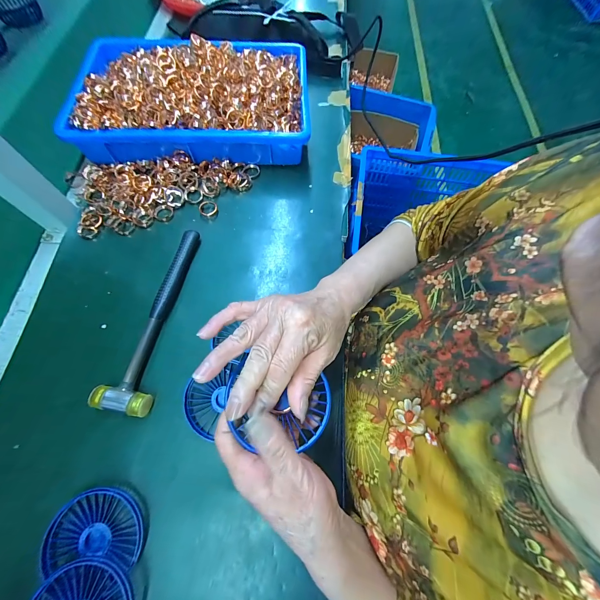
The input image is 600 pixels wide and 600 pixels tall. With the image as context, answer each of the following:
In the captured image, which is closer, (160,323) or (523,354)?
(523,354)

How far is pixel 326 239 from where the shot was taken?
0.403 metres

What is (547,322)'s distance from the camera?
0.156 meters

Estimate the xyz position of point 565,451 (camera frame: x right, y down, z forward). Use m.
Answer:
(0.134, 0.077, 0.137)

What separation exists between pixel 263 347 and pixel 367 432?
12.5 centimetres

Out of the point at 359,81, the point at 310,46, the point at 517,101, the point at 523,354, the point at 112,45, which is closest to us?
the point at 523,354

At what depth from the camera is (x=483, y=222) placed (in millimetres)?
216

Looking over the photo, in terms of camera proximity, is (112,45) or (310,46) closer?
(112,45)

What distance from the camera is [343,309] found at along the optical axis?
250 millimetres

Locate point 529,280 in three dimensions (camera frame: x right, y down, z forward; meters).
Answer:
(0.144, -0.012, 0.170)

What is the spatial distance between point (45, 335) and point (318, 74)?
2.100 ft

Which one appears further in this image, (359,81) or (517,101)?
(517,101)

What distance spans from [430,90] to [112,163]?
193.4 centimetres

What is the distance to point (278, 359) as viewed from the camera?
20.6 cm

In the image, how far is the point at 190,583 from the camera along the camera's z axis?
0.846ft

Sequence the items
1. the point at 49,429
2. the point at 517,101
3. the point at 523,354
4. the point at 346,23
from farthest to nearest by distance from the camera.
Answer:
1. the point at 517,101
2. the point at 346,23
3. the point at 49,429
4. the point at 523,354

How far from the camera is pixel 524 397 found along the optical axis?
149mm

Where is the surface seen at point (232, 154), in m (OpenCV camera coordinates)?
(-0.109, -0.234, 0.437)

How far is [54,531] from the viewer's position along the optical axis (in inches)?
10.25

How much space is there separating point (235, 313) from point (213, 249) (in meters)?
0.184

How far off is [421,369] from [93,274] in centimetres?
42.0

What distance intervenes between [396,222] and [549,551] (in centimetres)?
31.7

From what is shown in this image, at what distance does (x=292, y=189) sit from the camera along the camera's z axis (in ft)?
1.441
